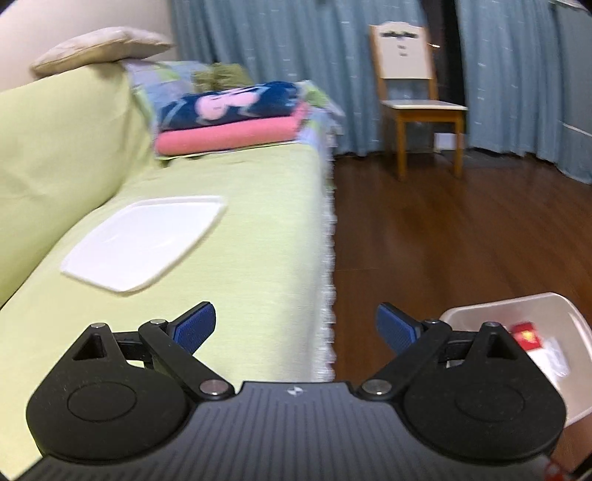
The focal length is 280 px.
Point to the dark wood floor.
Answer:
[463, 229]

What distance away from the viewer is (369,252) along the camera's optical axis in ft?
3.215

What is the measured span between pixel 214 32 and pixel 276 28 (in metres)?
0.415

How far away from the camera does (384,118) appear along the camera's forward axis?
5.291ft

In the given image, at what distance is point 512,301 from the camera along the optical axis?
340 millimetres

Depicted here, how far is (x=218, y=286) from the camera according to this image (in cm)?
28.5

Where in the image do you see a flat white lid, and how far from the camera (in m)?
[144,242], 0.361 m

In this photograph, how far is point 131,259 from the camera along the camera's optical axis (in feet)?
1.079

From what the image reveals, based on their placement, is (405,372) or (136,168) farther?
(136,168)

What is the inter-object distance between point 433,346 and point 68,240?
68.4 cm

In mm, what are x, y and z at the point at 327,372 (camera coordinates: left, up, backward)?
(-52, -229, -449)

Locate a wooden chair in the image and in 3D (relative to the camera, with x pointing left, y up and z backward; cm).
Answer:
[418,107], at (-59.7, 66.5, -115.9)

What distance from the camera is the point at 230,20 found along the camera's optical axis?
4.463ft

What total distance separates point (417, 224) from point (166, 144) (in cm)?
101.9

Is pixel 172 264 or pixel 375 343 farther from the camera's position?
pixel 375 343

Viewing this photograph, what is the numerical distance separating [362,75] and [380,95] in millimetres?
177

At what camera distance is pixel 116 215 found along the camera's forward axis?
48.4 cm

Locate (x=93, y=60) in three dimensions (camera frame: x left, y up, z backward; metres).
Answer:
(0.651, 0.578, -0.548)

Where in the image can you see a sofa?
(259, 229)

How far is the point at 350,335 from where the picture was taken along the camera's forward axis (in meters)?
0.698
